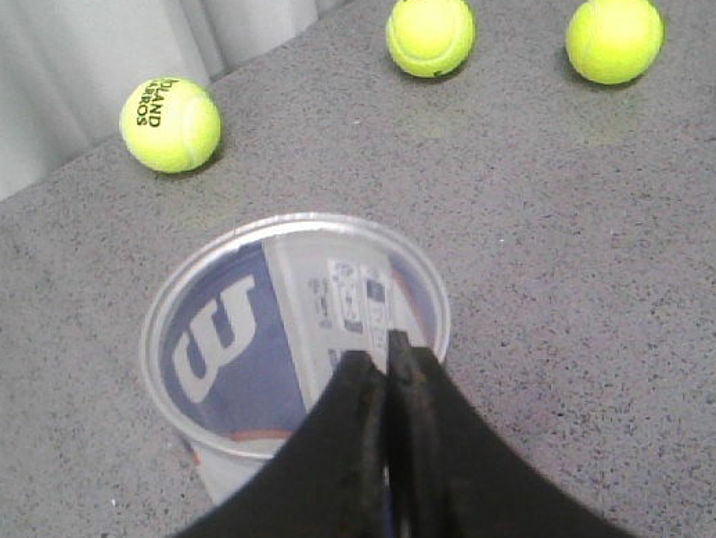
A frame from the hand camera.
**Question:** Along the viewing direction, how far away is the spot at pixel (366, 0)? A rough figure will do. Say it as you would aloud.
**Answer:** Six hundred twenty-six millimetres

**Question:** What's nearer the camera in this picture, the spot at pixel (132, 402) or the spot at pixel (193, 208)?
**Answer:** The spot at pixel (132, 402)

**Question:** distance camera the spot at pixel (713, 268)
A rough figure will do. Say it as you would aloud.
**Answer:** Four hundred five millimetres

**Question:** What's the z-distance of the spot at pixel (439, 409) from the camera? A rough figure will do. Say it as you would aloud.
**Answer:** Ninety-five millimetres

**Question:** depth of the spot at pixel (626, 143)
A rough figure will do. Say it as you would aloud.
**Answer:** Four hundred seventy-five millimetres

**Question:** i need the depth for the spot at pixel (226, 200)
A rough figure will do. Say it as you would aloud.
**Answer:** Four hundred ninety-five millimetres

